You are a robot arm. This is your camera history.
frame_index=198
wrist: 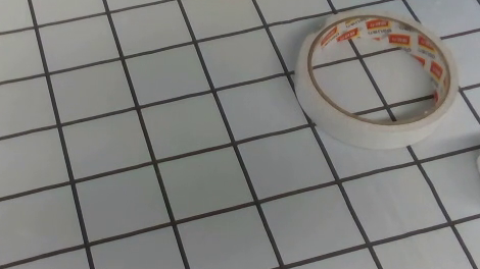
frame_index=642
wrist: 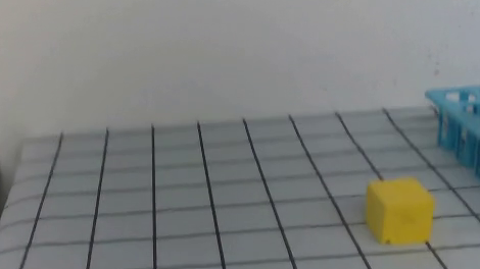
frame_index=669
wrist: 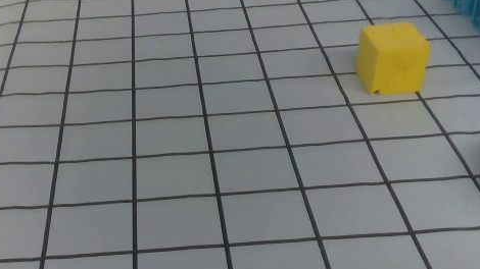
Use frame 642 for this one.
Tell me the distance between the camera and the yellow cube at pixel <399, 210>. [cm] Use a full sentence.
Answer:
The distance from the camera to the yellow cube at pixel <399, 210> is 46.0 cm.
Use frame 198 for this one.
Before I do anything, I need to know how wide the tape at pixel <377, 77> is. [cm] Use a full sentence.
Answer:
Width-wise, the tape at pixel <377, 77> comes in at 9.6 cm.
